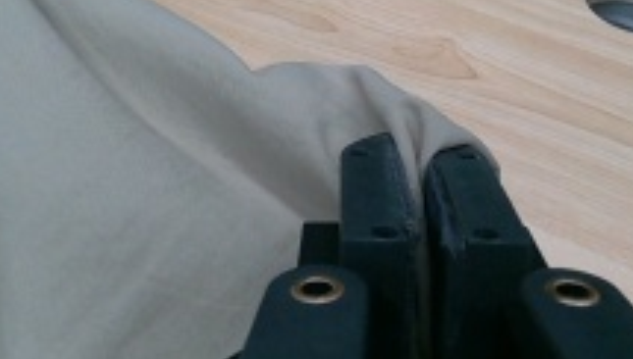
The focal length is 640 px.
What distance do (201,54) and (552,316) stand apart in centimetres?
10.5

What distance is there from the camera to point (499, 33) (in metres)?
0.282

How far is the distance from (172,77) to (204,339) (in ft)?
0.203

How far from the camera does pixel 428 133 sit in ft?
0.363

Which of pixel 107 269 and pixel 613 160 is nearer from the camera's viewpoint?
pixel 107 269

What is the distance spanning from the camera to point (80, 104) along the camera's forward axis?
15.4 centimetres

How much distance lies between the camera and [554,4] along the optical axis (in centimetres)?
29.5

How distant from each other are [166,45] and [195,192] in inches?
1.45

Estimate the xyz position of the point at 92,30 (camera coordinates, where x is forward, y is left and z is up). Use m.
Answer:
(0.162, 0.055, 0.037)

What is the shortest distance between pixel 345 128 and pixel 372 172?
0.032m

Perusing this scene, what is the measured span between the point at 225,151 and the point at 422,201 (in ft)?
0.197

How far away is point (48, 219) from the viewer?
13.9 centimetres

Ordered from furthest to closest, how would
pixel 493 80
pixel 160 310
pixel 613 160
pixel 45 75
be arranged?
1. pixel 493 80
2. pixel 613 160
3. pixel 45 75
4. pixel 160 310

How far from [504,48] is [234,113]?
17.5 centimetres

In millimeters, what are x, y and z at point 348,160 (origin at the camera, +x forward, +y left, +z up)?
(98, -5, 3)

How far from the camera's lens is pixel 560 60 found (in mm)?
270

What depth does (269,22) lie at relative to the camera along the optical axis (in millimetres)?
295

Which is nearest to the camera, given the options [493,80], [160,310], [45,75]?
[160,310]

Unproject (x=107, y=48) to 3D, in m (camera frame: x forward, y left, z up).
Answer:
(0.161, 0.051, 0.032)

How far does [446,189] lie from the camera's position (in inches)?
3.63

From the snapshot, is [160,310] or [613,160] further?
[613,160]

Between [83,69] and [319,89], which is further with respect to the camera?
[83,69]

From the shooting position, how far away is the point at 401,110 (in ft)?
0.383
